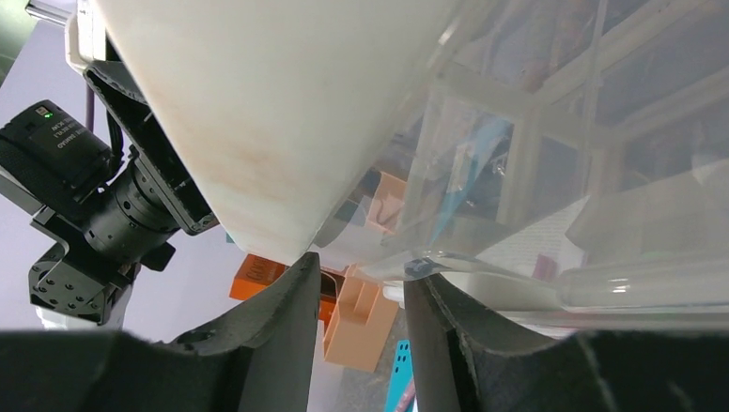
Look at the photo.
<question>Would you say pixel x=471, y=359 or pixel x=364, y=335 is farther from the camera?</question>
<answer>pixel x=364, y=335</answer>
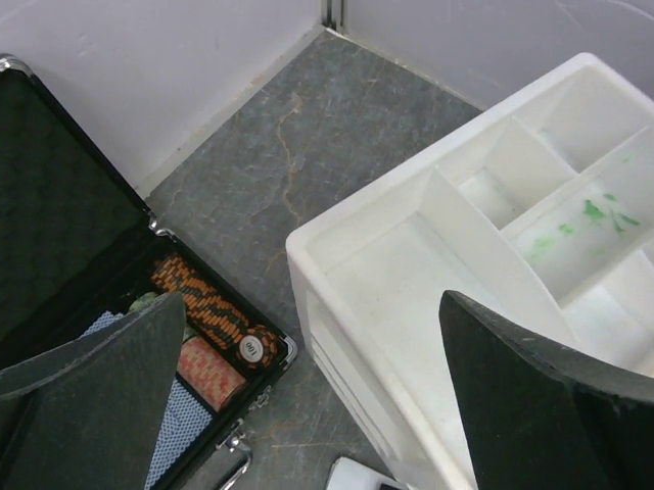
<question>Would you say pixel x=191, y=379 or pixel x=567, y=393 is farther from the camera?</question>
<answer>pixel x=191, y=379</answer>
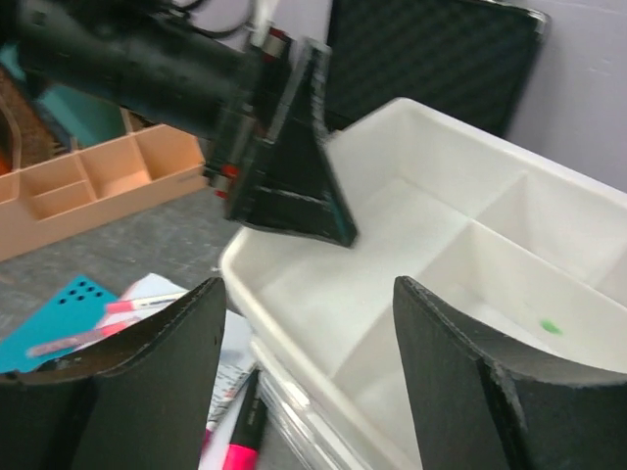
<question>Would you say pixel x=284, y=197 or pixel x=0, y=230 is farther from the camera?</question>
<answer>pixel x=0, y=230</answer>
